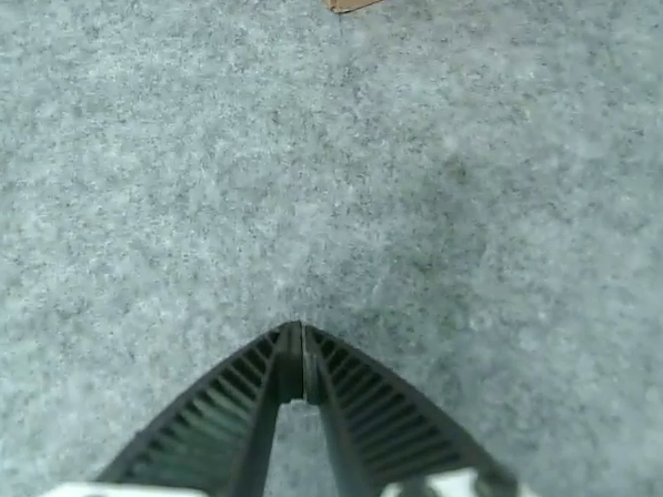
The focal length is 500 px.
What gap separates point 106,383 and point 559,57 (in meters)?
0.209

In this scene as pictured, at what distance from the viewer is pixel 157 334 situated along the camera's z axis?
16.1 cm

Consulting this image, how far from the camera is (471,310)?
16.7cm

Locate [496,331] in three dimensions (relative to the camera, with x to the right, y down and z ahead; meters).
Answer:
(0.054, 0.027, 0.165)

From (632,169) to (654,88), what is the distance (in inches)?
1.64

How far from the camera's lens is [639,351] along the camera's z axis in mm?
164

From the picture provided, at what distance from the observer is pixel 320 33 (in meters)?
0.208

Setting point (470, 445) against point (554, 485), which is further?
point (554, 485)

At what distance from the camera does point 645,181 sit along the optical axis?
18.7 centimetres

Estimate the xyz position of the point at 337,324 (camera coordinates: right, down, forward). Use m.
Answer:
(0.002, 0.025, 0.164)

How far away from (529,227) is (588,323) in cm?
3.7

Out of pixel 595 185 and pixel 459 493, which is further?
pixel 595 185

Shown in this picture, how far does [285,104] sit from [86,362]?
0.115 m

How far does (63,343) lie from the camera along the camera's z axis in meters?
0.159

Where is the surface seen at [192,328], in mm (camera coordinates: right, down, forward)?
(-45, 26, 162)

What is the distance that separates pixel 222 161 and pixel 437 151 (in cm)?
8.0

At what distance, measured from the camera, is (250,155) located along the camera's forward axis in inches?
7.30

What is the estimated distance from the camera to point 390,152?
0.616 ft

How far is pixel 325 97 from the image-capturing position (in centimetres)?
19.6

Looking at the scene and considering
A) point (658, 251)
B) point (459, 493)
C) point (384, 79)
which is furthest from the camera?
point (384, 79)

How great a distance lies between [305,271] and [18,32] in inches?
6.09

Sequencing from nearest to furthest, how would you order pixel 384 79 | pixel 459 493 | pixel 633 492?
pixel 459 493, pixel 633 492, pixel 384 79

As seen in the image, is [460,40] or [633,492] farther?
[460,40]
